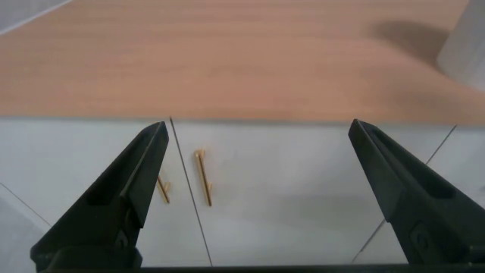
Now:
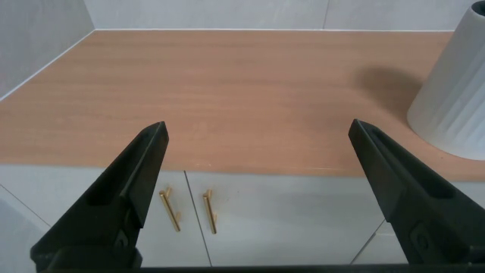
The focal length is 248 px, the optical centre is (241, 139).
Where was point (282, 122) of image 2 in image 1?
[289, 68]
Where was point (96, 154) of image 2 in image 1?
[65, 99]
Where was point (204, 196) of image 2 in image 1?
[197, 155]
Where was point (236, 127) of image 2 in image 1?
[235, 73]
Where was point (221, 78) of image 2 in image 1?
[218, 31]
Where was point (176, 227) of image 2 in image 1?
[165, 198]
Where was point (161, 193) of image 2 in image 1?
hidden
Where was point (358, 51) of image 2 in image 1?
[372, 9]
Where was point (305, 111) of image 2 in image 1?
[316, 58]
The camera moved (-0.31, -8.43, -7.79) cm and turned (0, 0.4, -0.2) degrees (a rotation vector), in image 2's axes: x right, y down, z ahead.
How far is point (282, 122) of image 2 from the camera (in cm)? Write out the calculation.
In image 1: (289, 68)
Lens distortion: small
Without the rotation = (289, 68) rotated by (0, -0.4, 0.2) degrees = (287, 68)
Shift in y = 68 - 122 = -54 px
Pixels from centre = 68 - 139 = -71 px
Depth = (focal length × move down - pixels from centre × move ahead) / shift = (248 × (-8.43) - (-71) × (-7.79)) / (-54) = (-2090.64 - 553.09) / (-54) = -2643.73 / (-54) = 49.0 cm
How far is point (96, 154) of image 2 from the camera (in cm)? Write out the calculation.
In image 1: (65, 99)
Lens distortion: small
Without the rotation = (65, 99) rotated by (0, -0.4, 0.2) degrees = (63, 98)
Shift in y = 98 - 154 = -56 px
Pixels from centre = 98 - 139 = -41 px
Depth = (focal length × move down - pixels from centre × move ahead) / shift = (248 × (-8.43) - (-41) × (-7.79)) / (-56) = (-2090.64 - 319.39) / (-56) = -2410.03 / (-56) = 43.0 cm
